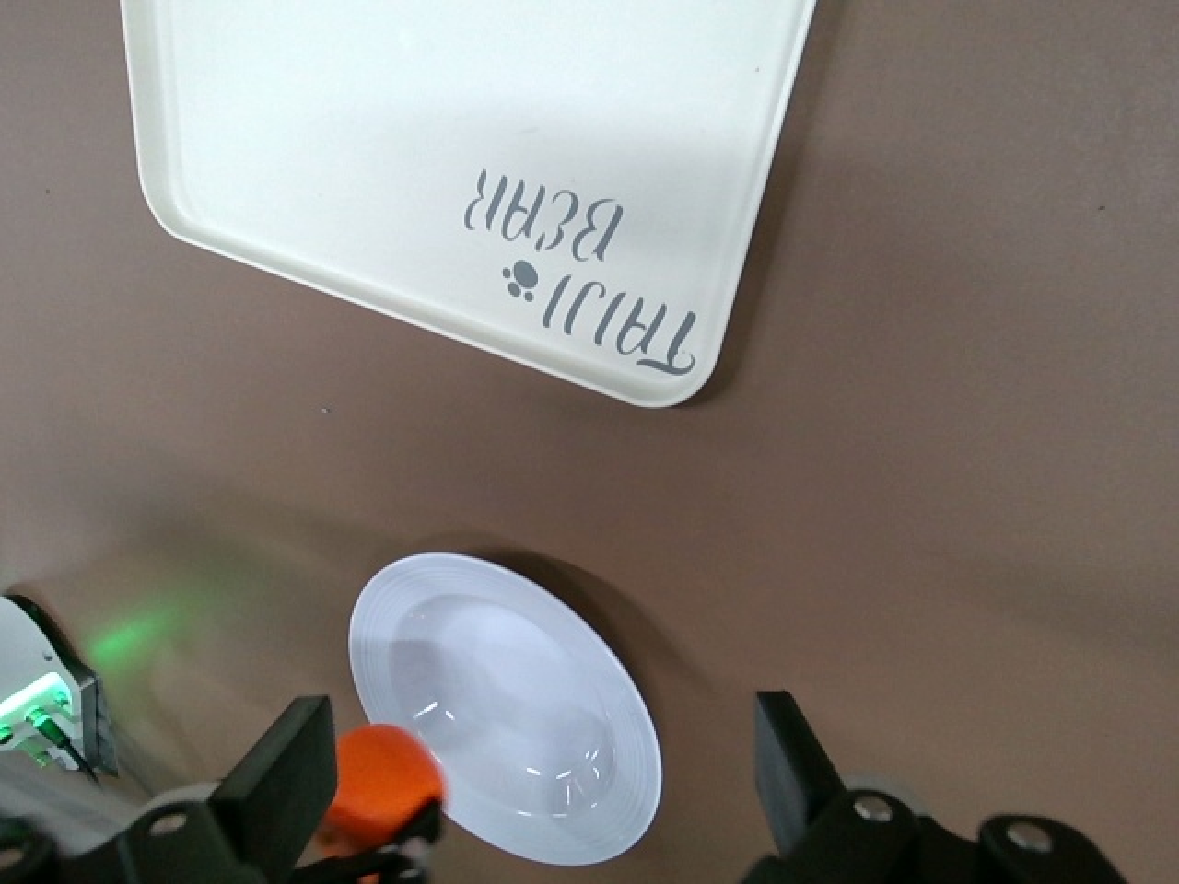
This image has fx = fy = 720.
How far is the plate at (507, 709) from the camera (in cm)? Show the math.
Physical span ~ 21.5 cm
Edge pixels: (391, 566), (626, 849)
Apparent span = sqrt((626 - 391)**2 + (849 - 566)**2) = 368 px
Depth = focal length * physical span / apparent span = 720 * 21.5 / 368 = 42.1 cm
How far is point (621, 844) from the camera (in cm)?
41.3
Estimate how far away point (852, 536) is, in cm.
32.5
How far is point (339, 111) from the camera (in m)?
0.370
